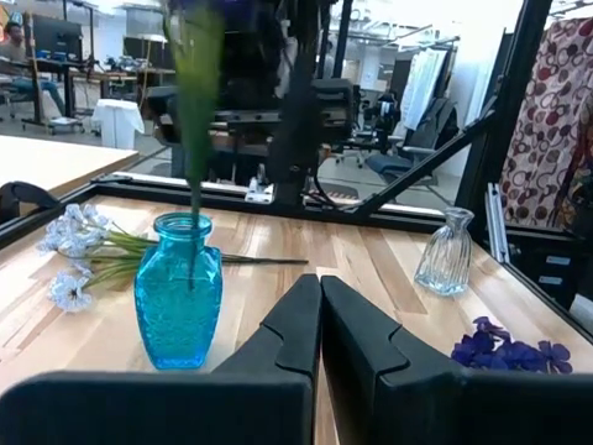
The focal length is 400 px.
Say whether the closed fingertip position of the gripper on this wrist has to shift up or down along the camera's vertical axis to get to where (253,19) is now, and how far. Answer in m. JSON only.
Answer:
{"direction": "up", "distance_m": 0.170}

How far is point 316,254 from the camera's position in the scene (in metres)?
0.625

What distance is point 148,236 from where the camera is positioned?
60.7 cm

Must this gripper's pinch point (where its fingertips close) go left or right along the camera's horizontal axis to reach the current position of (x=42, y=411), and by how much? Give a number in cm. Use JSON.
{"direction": "left", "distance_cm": 3.0}

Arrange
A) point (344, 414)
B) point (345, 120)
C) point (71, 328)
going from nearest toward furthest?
point (344, 414) < point (345, 120) < point (71, 328)

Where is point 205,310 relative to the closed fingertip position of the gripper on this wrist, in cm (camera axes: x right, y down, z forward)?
(-7.8, 4.9, 20.0)

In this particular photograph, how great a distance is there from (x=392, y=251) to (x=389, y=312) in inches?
8.15

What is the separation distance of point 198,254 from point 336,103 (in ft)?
0.532

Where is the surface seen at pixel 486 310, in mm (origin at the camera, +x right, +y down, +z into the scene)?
(243, 114, 516)

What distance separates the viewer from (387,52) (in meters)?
4.246

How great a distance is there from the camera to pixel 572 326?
50.0 cm

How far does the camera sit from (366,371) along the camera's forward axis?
0.215 feet

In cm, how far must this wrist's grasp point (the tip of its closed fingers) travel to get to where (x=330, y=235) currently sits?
60.4

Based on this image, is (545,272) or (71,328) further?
(545,272)

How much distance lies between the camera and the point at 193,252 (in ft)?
0.977

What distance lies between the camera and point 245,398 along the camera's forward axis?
1.34 inches

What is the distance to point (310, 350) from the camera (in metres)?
0.065

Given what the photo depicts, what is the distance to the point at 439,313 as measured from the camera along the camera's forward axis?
0.495m

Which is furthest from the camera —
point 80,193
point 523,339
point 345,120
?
point 80,193

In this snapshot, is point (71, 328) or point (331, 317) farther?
point (71, 328)

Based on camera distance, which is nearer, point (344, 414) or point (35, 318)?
point (344, 414)

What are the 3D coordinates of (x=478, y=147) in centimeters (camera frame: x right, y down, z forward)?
(33.1, -13.6, 73.3)

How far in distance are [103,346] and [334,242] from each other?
408 mm

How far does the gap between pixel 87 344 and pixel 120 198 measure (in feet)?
1.505

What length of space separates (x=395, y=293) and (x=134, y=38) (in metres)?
4.958

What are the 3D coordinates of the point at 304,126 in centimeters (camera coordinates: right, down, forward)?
(0.6, -7.6, 31.8)

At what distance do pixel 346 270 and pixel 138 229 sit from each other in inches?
13.04
